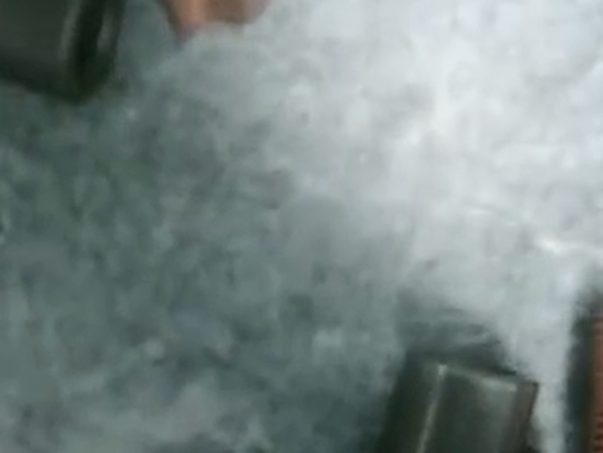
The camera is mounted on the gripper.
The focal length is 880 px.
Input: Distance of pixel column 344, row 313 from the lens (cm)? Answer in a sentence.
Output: Pixel column 344, row 313 has a depth from the camera of 11.7 cm.
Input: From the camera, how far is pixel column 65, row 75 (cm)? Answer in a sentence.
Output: Pixel column 65, row 75 sits 10.8 cm from the camera.
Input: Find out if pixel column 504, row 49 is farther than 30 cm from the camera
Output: Nope
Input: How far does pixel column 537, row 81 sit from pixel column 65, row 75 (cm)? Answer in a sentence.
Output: The distance of pixel column 65, row 75 from pixel column 537, row 81 is about 6.0 cm.
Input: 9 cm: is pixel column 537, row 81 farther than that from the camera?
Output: Yep
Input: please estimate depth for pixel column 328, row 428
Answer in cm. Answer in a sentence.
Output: From where the picture was taken, pixel column 328, row 428 is about 11.6 cm away.
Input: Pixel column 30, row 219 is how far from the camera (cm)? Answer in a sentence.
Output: The scene depth at pixel column 30, row 219 is 11.8 cm.
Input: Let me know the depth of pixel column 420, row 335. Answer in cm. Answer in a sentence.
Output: From where the picture was taken, pixel column 420, row 335 is about 11.6 cm away.
